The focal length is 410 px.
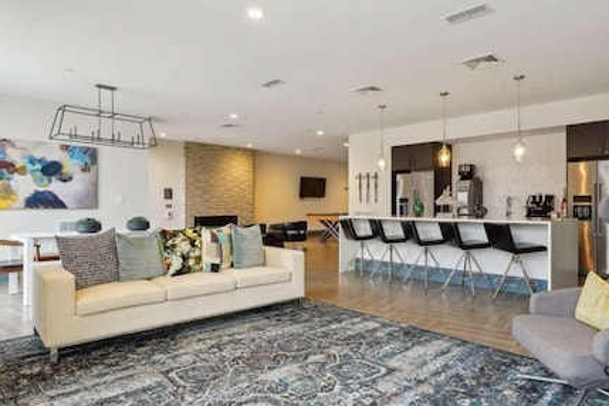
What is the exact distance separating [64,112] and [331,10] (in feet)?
16.7

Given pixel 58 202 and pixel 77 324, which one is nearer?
pixel 77 324

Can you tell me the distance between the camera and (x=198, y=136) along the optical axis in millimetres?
9576

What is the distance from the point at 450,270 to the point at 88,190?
222 inches

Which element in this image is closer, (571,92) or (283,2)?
(283,2)

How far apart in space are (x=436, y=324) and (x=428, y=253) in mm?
2182

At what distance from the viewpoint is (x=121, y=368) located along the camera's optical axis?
2912 mm

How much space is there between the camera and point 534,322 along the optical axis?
2313mm

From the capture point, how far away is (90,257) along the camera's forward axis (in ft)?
11.7

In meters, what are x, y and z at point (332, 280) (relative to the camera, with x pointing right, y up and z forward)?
(0.43, -1.11, 5.93)

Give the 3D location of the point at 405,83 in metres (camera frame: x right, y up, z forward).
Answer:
(1.25, 1.47, 4.97)

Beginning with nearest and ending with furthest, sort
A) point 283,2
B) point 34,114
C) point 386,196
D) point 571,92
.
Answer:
point 283,2, point 571,92, point 34,114, point 386,196

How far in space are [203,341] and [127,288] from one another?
2.46ft

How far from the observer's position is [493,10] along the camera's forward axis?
3058 millimetres

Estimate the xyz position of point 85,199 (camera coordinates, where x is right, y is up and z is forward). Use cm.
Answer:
(-338, 6, 678)

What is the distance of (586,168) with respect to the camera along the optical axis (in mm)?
5429

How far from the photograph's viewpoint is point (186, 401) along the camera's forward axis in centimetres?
240

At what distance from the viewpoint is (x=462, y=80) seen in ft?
15.6

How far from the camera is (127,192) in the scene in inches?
284

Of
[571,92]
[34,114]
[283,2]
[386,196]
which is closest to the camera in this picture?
[283,2]

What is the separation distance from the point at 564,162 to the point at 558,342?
17.0 ft

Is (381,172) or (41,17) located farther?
(381,172)

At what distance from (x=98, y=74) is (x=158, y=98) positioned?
1.12m
